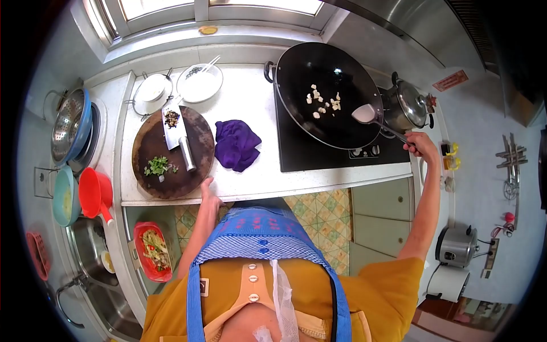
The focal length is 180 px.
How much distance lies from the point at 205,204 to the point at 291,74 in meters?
0.538

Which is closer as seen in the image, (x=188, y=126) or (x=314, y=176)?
(x=188, y=126)

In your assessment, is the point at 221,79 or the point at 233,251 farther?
the point at 221,79

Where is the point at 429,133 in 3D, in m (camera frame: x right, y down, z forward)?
(0.671, -0.169, 0.600)

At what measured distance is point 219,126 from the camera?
1.861 feet

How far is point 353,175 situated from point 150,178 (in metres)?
0.790

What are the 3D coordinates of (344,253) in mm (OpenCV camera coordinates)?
(564, 815, 1489)

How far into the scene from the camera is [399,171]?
806 mm

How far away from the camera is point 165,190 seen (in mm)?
470

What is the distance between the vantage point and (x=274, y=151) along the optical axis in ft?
2.063

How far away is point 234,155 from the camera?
21.61 inches

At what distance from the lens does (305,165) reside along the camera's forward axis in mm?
650

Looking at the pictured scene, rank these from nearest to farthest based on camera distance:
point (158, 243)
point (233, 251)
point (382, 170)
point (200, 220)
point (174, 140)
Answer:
point (233, 251) → point (200, 220) → point (174, 140) → point (158, 243) → point (382, 170)

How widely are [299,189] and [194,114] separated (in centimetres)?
46.2

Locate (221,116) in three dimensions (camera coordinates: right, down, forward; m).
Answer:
(-0.236, -0.192, 0.587)

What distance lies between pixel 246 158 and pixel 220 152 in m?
0.095

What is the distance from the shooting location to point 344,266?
4.773 feet

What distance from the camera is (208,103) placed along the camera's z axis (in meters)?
0.575

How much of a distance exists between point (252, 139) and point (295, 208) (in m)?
0.942

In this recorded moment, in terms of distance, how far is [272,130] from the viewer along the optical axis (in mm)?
637

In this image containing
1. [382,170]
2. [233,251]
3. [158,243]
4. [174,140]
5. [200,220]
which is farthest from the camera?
[382,170]

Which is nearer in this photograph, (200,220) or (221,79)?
(200,220)

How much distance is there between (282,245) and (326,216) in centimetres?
128.4
